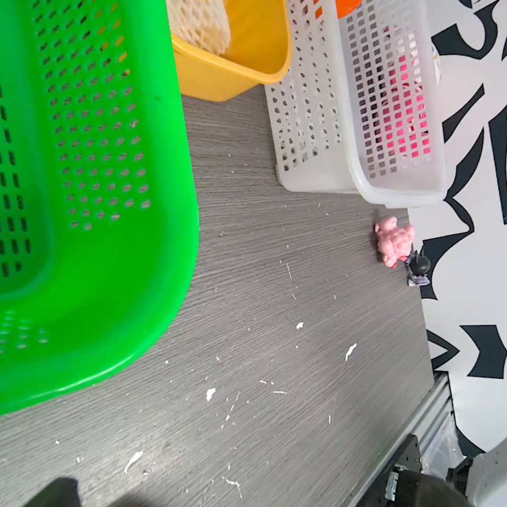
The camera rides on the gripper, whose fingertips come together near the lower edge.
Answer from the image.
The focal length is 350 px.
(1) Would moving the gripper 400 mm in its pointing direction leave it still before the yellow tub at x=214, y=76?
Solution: No
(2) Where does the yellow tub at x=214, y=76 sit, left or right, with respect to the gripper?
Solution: left
